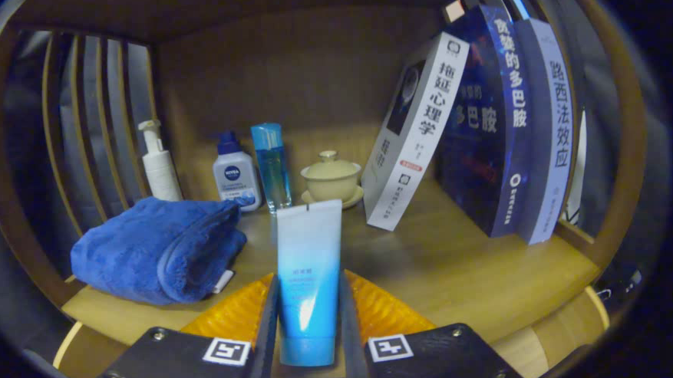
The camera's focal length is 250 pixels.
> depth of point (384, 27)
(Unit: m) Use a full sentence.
The distance between the lens and point (384, 27) is 0.328 m.
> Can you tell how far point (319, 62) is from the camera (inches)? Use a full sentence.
The camera sees point (319, 62) at a depth of 13.6 in.
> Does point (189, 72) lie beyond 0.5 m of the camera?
Nope.
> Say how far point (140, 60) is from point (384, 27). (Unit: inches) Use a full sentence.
The vector from point (140, 60) to point (384, 27) has a length of 16.5 in.
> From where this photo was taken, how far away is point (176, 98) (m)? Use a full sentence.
Point (176, 98) is at a depth of 0.344 m.
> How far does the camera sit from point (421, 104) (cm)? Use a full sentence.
The distance from the camera to point (421, 104) is 22.0 cm.
